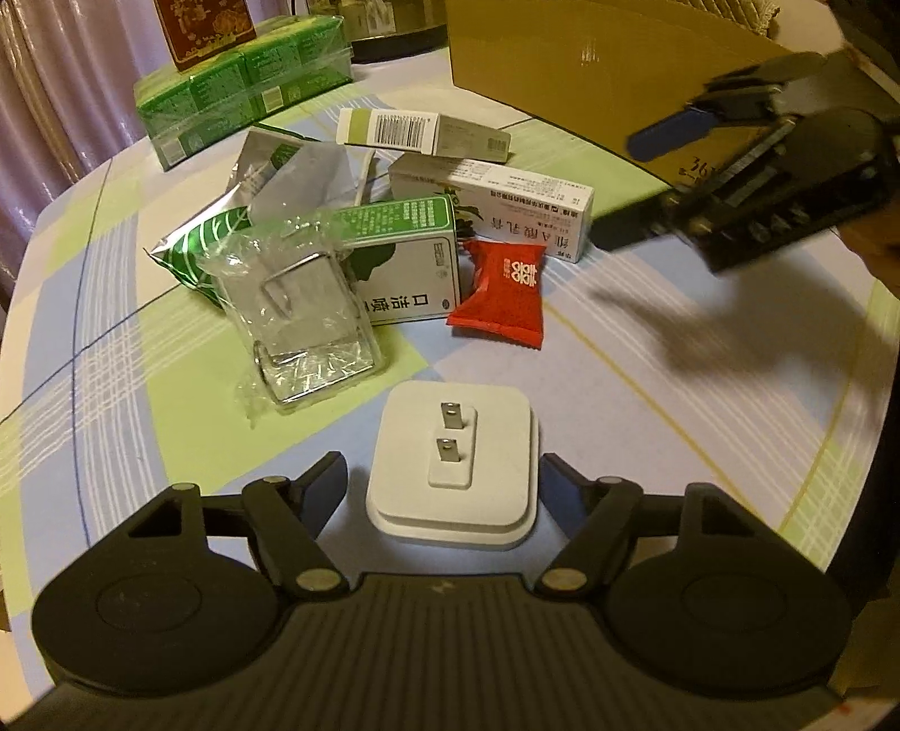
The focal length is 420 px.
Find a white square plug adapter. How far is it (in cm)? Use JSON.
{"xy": [454, 465], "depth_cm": 13.4}
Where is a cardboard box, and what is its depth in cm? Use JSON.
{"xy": [429, 132], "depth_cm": 20.3}
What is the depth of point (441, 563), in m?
0.150
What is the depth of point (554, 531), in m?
0.153
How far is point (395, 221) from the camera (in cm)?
18.1
